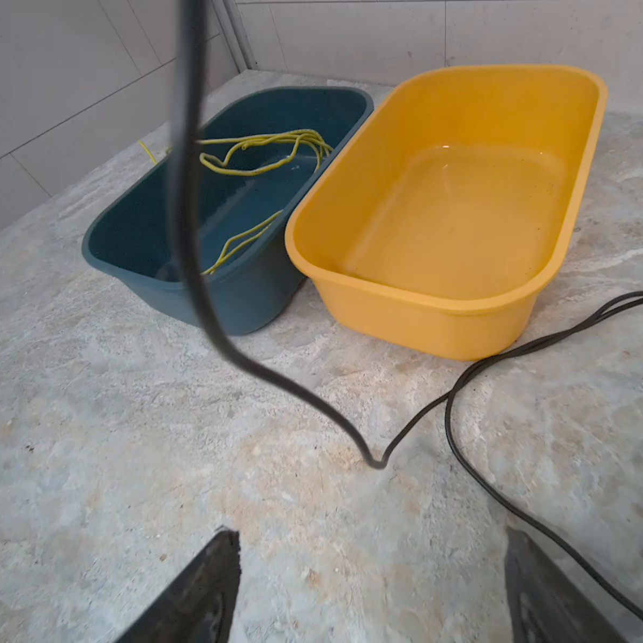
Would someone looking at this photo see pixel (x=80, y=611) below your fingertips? yes
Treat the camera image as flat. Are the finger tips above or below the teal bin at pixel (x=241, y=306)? below
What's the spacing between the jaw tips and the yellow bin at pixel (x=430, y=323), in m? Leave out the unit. 0.119
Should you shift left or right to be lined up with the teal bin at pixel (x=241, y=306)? left
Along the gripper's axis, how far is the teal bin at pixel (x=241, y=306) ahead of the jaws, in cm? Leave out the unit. 16.8
